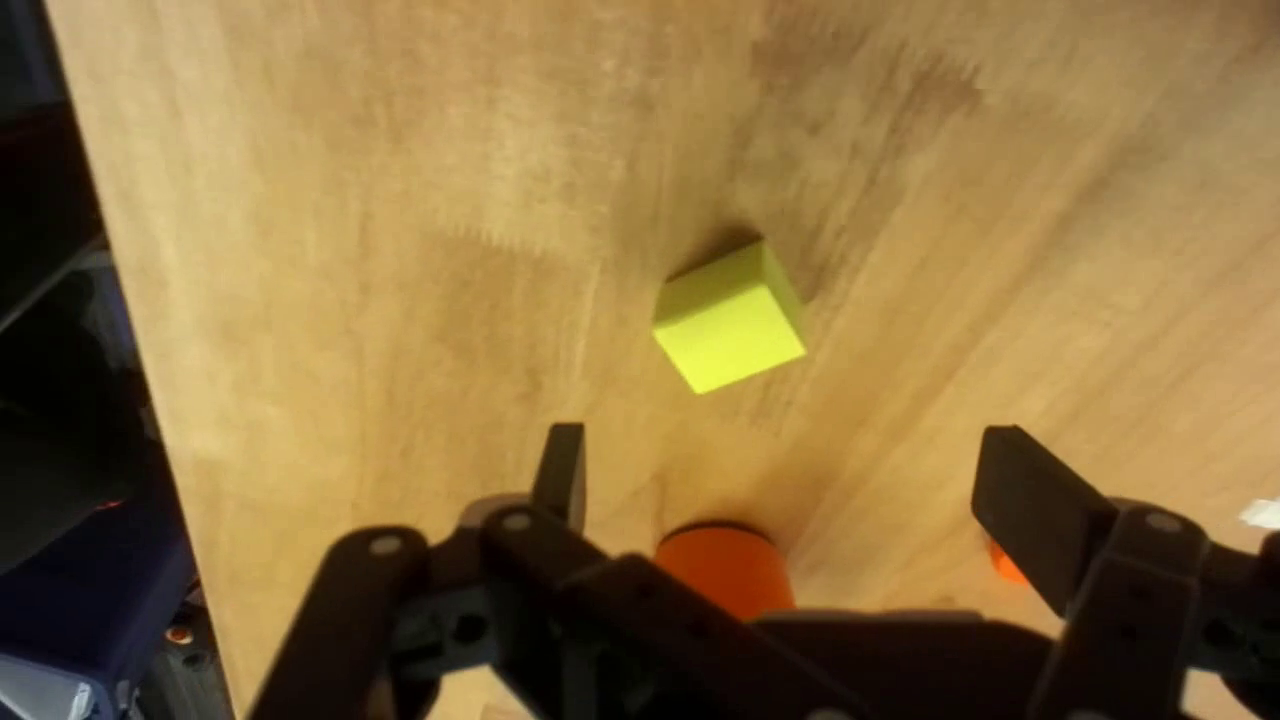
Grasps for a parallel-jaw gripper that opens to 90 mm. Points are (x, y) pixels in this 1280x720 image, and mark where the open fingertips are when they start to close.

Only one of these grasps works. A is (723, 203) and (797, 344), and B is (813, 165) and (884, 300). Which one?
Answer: A

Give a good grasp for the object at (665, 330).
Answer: [[627, 297], [824, 310]]

